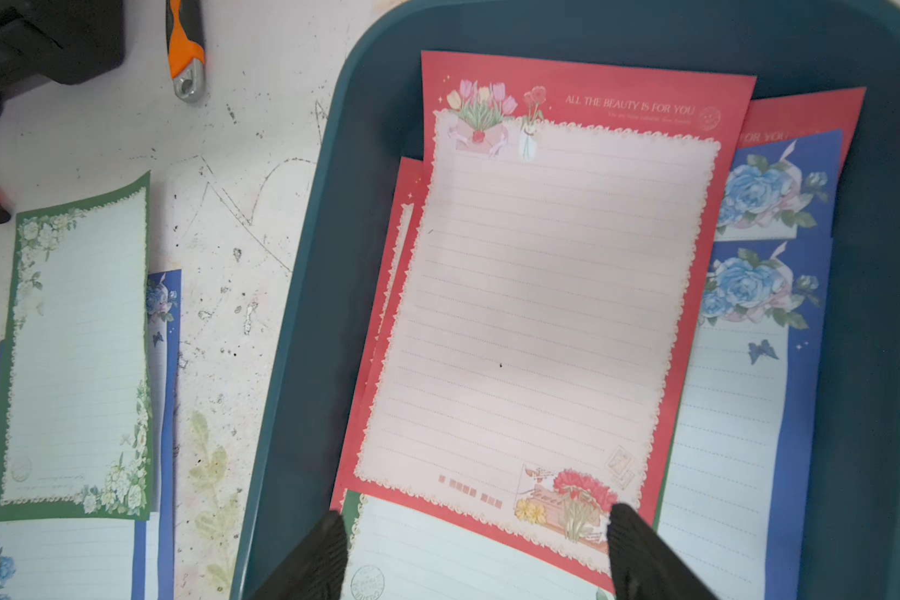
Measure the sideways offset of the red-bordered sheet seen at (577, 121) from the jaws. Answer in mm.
right: 56
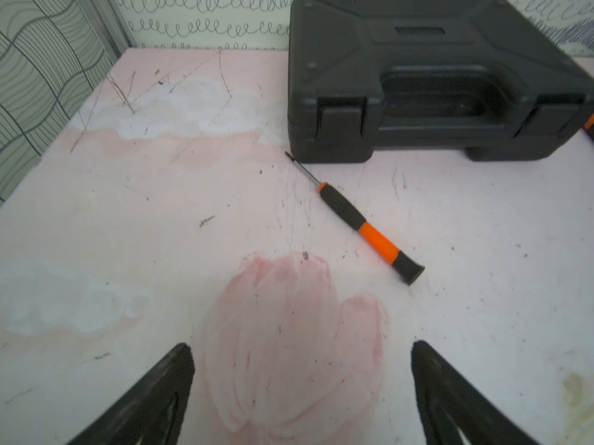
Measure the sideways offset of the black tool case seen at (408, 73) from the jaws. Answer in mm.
right: 84
